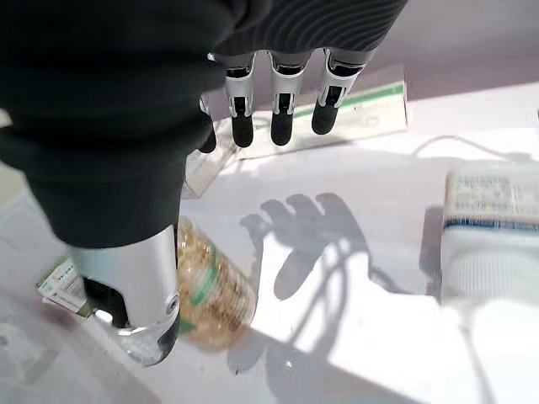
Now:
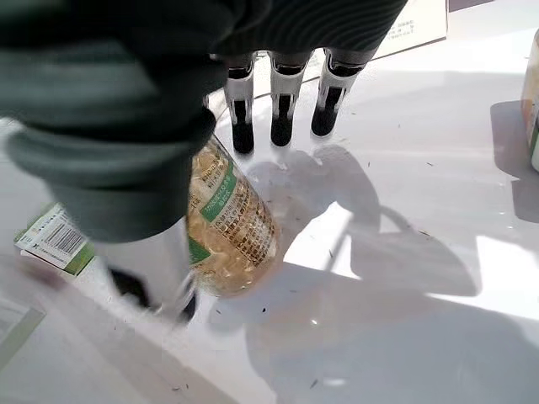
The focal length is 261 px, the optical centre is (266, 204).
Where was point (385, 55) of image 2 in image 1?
[355, 139]
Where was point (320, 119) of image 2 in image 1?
on the gripper
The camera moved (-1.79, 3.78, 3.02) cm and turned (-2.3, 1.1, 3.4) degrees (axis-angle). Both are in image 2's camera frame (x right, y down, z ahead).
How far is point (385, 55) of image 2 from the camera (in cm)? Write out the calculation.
In image 1: (355, 139)
Lens distortion: small
Without the rotation = (355, 139) rotated by (2.3, -1.1, -3.4) degrees = (346, 123)
Parallax in y = 123 - 55 = 68 px
Pixels from centre = 123 - 204 = -81 px
Depth = (focal length * move down - pixels from centre * move ahead) / parallax = (261 * 3.78 - (-81) * 3.02) / 68 = (986.58 - (-244.62)) / 68 = 1231.2 / 68 = 18.1 cm
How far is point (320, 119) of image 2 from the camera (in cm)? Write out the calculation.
In image 1: it moves with the camera, so can't triangulate
Depth by eye ~ 12.8 cm
